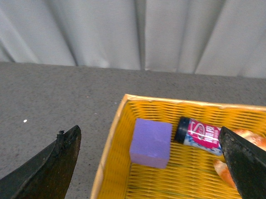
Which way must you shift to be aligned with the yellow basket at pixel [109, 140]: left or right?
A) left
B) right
A) left
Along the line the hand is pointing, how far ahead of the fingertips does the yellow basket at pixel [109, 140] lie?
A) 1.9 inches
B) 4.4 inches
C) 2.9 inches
B) 4.4 inches
